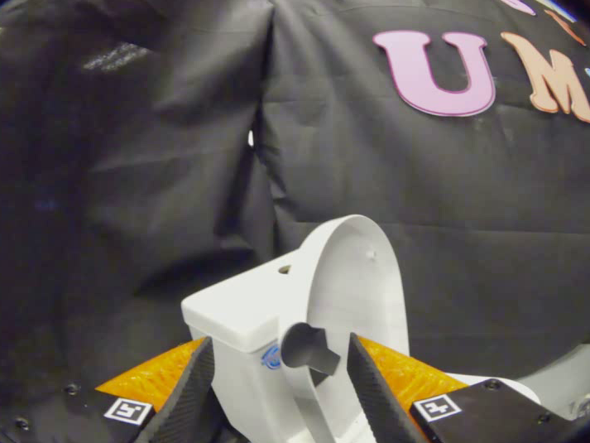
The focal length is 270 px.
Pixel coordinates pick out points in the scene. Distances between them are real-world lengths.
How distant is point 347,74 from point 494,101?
0.390m

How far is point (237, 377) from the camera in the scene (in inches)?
10.39

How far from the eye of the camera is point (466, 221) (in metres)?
0.568

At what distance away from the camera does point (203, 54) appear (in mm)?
455

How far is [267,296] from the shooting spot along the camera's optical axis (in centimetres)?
29.9

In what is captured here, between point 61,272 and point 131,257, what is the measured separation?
11.2 cm

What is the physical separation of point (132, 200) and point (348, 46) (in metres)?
0.682

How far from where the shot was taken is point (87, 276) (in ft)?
0.921

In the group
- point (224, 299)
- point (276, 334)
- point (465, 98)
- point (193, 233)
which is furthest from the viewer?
point (465, 98)

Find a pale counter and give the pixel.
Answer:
(568, 380)

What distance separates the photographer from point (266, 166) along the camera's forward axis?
68.7 centimetres

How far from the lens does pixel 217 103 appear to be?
504 millimetres

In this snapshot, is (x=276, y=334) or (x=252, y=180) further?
(x=252, y=180)

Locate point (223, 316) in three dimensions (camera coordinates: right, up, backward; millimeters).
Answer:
(-72, -110, -253)

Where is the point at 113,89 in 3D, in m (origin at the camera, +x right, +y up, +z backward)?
(-0.289, 0.254, -0.315)

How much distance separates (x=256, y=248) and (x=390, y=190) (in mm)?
355

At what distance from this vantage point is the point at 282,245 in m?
0.707
